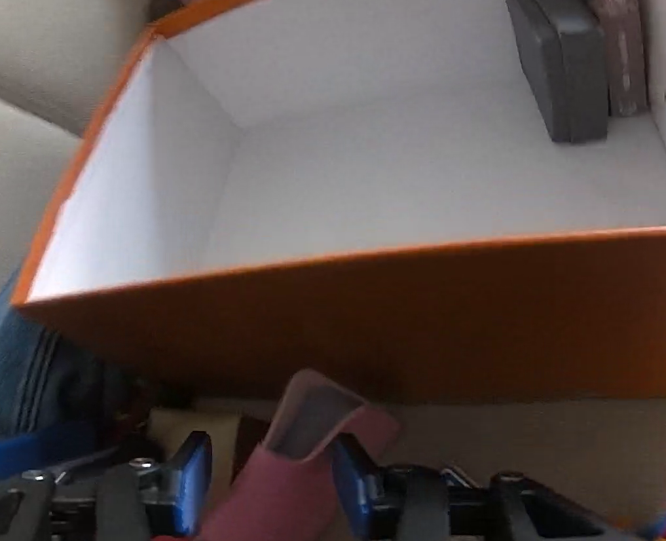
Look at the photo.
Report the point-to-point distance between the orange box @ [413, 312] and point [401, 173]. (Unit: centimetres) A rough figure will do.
My estimate is 16 cm.

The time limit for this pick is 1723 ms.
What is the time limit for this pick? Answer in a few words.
1723 ms

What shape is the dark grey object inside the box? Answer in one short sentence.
It is a flat rectangular block.

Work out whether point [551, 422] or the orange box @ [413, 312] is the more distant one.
Point [551, 422] is more distant.

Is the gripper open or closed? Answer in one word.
Open

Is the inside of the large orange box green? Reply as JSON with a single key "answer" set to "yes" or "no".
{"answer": "no"}

